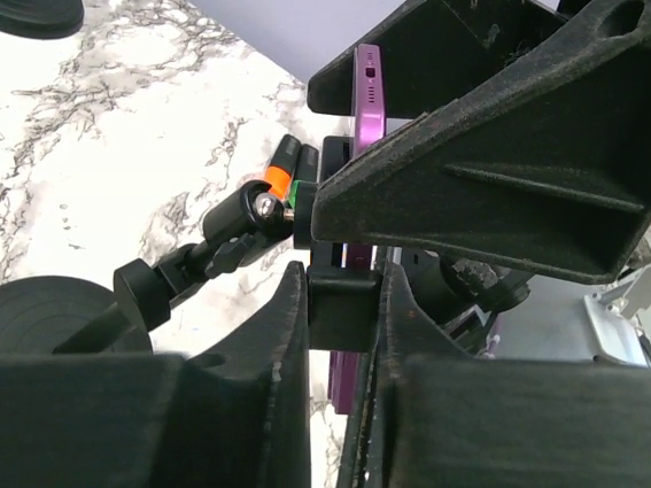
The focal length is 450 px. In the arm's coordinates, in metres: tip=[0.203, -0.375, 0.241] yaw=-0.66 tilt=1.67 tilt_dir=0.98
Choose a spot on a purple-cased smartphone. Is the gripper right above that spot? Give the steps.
Purple-cased smartphone: pixel (369, 106)
Spot straight below the gripper: (350, 275)
Offset right in the picture ≈ -0.026 m (measured parallel to the ground, though from here the point appears right of the landing spot)
Offset up in the picture ≈ 0.013 m
Picture right, in the arm's axes = (cos(yaw), sin(yaw)) = (cos(-0.66), sin(-0.66)) = (0.790, -0.613)
Picture up, in the arm's axes = (-sin(yaw), cos(yaw)) = (0.613, 0.790)
Move = offset right × picture right + offset up × picture up = -0.026 × (0.790, -0.613) + 0.013 × (0.613, 0.790) = (-0.013, 0.026) m
New position = tip + move = (0.203, -0.375) + (-0.013, 0.026) = (0.190, -0.349) m
Distance to move = √((-0.013)² + 0.026²) = 0.029 m
Lined up (within 0.02 m)? 0.029 ≥ 0.02, so no
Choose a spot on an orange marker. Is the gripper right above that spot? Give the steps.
Orange marker: pixel (279, 172)
Spot straight below the gripper: (350, 275)
Offset right in the picture ≈ 0.026 m (measured parallel to the ground, though from here the point appears left of the landing spot)
Offset up in the picture ≈ 0.286 m
Picture right, in the arm's axes = (cos(yaw), sin(yaw)) = (cos(-0.66), sin(-0.66)) = (0.790, -0.613)
Picture up, in the arm's axes = (-sin(yaw), cos(yaw)) = (0.613, 0.790)
Move = offset right × picture right + offset up × picture up = 0.026 × (0.790, -0.613) + 0.286 × (0.613, 0.790) = (0.196, 0.210) m
New position = tip + move = (0.203, -0.375) + (0.196, 0.210) = (0.399, -0.165) m
Distance to move = √(0.196² + 0.210²) = 0.287 m
Lined up (within 0.02 m)? 0.287 ≥ 0.02, so no
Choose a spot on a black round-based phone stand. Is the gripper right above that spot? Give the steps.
Black round-based phone stand: pixel (44, 309)
Spot straight below the gripper: (350, 275)
Offset right in the picture ≈ -0.097 m
Offset up in the picture ≈ 0.071 m (measured parallel to the ground, though from here the point appears below the landing spot)
Picture right, in the arm's axes = (cos(yaw), sin(yaw)) = (cos(-0.66), sin(-0.66)) = (0.790, -0.613)
Picture up, in the arm's axes = (-sin(yaw), cos(yaw)) = (0.613, 0.790)
Move = offset right × picture right + offset up × picture up = -0.097 × (0.790, -0.613) + 0.071 × (0.613, 0.790) = (-0.033, 0.116) m
New position = tip + move = (0.203, -0.375) + (-0.033, 0.116) = (0.170, -0.259) m
Distance to move = √((-0.033)² + 0.116²) = 0.121 m
Lined up (within 0.02 m)? 0.121 ≥ 0.02, so no
